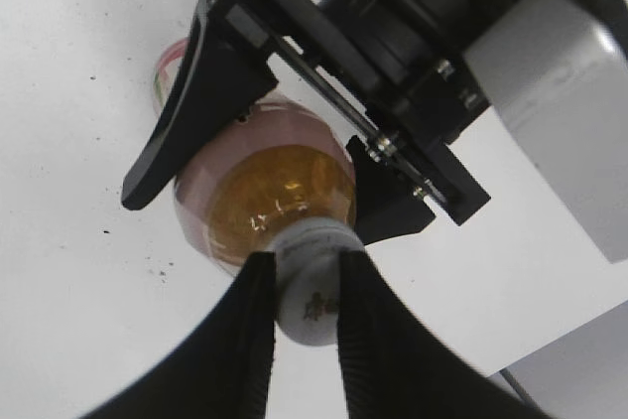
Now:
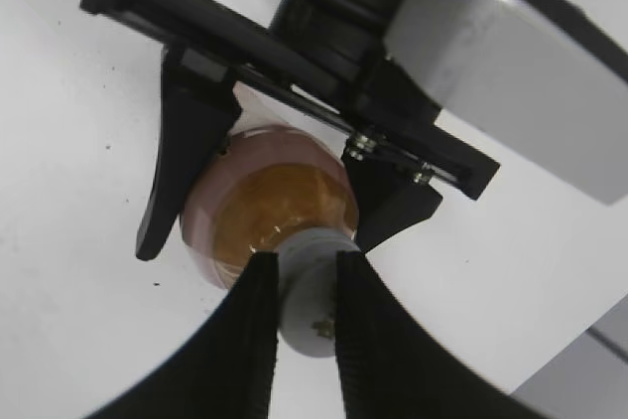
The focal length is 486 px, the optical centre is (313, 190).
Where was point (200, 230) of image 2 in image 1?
[200, 192]
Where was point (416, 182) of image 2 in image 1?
[414, 195]
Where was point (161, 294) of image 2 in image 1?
[107, 242]
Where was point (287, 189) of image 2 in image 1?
[299, 172]
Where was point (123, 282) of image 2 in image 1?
[71, 221]
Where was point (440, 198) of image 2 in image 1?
[433, 216]
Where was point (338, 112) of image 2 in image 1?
[365, 109]
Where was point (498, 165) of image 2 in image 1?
[488, 198]
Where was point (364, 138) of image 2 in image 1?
[387, 141]
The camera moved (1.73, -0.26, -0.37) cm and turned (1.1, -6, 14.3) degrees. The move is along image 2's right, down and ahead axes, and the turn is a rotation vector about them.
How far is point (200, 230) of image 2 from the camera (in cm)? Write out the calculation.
Match in image 1: (200, 192)
Lens distortion: small
Corrected for the turn = (200, 192) rotated by (-1.1, 6, -14.3) degrees = (257, 222)
Shift in x = 257 - 200 = 57 px
Pixels from centre = 257 - 313 = -56 px
Depth = (focal length * move right - pixels from centre * move ahead) / shift = (486 * 1.73 - (-56) * (-0.37)) / 57 = (840.78 - 20.72) / 57 = 820.06 / 57 = 14.4 cm
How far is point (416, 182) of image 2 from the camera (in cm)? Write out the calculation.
Match in image 1: (414, 195)
Lens distortion: small
Corrected for the turn = (414, 195) rotated by (-1.1, 6, -14.3) degrees = (467, 172)
Shift in x = 467 - 416 = 51 px
Pixels from centre = 467 - 313 = 154 px
Depth = (focal length * move right - pixels from centre * move ahead) / shift = (486 * 1.73 - 154 * (-0.37)) / 51 = (840.78 - (-56.98)) / 51 = 897.76 / 51 = 17.6 cm
